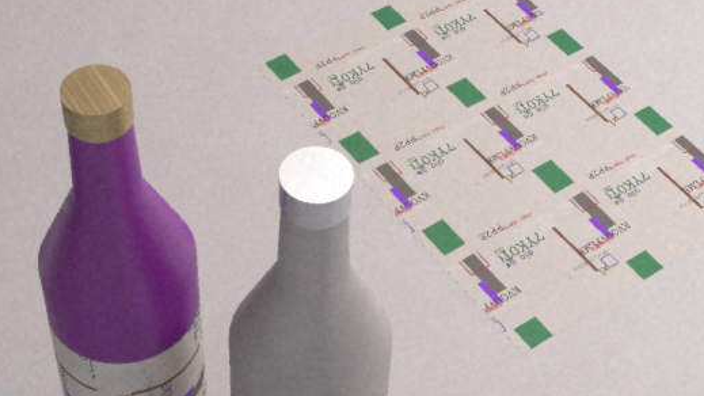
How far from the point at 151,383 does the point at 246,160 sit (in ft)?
0.958

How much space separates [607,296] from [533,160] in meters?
0.119

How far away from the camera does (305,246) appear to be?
1.984 ft

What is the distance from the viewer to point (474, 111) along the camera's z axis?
1.031m

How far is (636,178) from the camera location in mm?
997

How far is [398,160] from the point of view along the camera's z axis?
39.33 inches

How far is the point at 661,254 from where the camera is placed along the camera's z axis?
956mm

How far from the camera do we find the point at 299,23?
42.58 inches

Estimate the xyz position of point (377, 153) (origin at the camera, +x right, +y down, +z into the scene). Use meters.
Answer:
(0.018, -0.030, 1.002)

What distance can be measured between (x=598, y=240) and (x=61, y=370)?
38.2cm

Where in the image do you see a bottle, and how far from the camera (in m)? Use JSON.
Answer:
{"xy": [121, 275], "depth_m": 0.671}

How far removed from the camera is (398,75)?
1051 millimetres

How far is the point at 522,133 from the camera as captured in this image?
1.020m

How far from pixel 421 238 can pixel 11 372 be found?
0.893 ft

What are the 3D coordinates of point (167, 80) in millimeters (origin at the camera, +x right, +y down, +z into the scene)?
(-131, -83, 1039)
